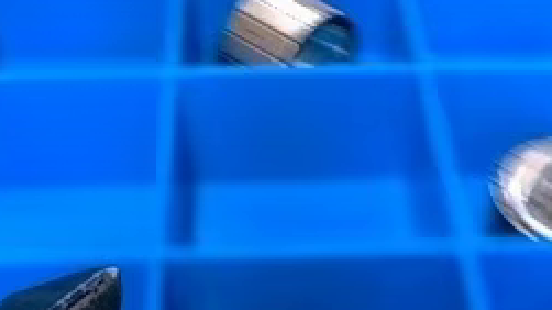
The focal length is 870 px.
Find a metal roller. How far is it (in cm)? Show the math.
Location: (280, 25)
Edge pixels: (229, 24), (350, 24)
Span in pixels = 350 - 229 = 121 px
Physical span ≈ 2.9 cm
Distance = focal length * physical span / span in pixels = 870 * 2.9 / 121 = 20.9 cm
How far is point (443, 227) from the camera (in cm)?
17.8
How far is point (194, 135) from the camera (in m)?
0.190
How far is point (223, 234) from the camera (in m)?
0.193
